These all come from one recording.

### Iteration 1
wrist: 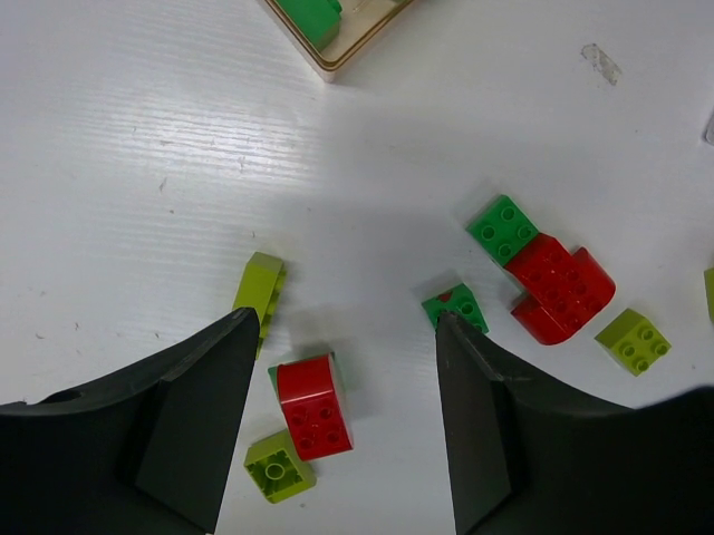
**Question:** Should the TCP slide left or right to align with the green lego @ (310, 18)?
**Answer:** Left.


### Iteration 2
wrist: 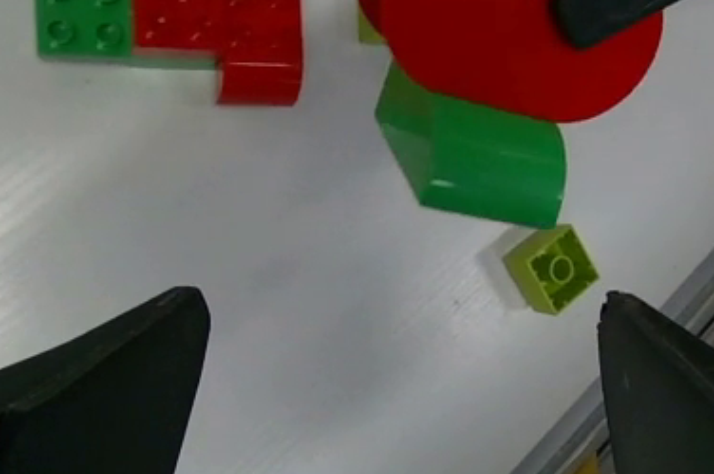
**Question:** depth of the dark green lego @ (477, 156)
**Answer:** 153 mm.

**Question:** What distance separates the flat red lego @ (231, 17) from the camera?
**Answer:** 278 mm.


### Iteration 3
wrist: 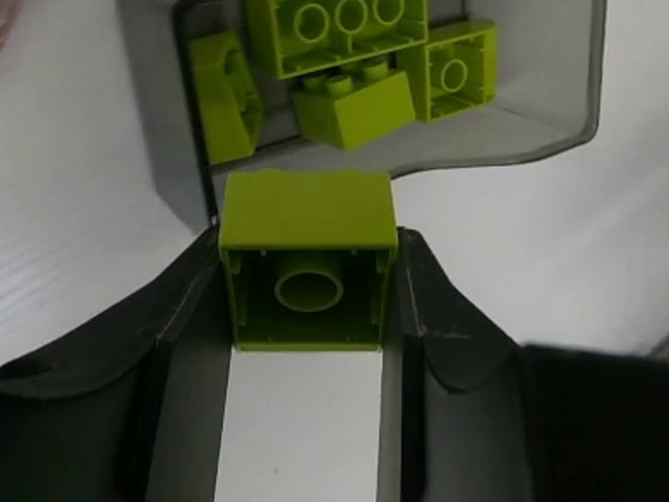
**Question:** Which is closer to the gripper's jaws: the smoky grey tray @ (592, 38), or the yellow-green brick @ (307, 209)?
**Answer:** The yellow-green brick.

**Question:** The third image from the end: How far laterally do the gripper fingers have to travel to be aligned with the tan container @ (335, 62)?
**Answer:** 5 mm to the left.

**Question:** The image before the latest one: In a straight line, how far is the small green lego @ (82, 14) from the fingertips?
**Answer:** 191 mm.

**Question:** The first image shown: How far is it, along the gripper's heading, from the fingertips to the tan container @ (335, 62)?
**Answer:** 114 mm.

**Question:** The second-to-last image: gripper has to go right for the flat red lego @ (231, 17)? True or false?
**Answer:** False.

